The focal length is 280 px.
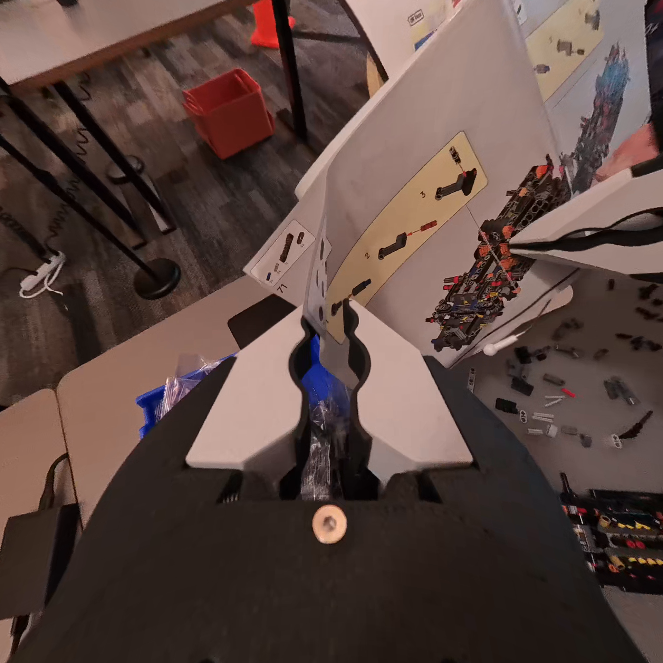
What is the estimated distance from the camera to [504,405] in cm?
36.0

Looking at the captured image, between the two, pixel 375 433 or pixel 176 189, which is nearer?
pixel 375 433

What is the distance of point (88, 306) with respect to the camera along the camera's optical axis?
1433 millimetres

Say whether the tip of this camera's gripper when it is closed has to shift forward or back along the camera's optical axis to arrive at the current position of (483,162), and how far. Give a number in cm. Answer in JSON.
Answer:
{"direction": "forward", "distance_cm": 1.9}

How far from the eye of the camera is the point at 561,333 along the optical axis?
394 millimetres

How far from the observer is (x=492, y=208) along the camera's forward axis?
184 millimetres

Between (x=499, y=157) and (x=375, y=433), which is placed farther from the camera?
(x=499, y=157)

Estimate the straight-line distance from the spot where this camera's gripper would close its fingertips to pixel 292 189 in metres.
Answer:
1.713

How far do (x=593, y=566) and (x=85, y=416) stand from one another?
640mm

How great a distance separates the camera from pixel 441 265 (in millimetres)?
194

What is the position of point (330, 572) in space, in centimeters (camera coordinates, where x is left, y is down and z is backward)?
(0.0, 3.8, -4.4)

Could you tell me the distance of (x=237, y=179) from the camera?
1.720 m

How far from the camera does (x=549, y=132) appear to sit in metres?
0.174

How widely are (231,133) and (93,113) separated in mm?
1457

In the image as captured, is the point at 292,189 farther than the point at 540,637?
Yes

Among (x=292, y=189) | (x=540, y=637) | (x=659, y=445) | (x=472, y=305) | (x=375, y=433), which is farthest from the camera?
(x=292, y=189)

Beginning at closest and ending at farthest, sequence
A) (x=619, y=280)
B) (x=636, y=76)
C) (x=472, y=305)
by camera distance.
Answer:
(x=472, y=305) → (x=636, y=76) → (x=619, y=280)

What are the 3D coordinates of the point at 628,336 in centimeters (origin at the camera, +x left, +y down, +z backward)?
(-40.9, 0.7, -38.2)

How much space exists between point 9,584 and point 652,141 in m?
0.684

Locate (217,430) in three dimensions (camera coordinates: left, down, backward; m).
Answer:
(0.029, 0.025, -0.070)

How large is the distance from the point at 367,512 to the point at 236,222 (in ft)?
5.711

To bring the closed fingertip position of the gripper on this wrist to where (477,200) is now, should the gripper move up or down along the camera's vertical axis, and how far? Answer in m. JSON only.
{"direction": "up", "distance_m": 0.070}

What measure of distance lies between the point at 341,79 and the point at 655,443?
103.78 inches

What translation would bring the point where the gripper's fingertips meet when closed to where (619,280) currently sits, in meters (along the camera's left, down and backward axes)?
(-0.436, -0.061, -0.269)

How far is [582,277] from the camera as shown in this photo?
1.407 ft

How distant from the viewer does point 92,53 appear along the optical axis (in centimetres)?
90.0

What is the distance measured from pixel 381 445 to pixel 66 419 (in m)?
0.534
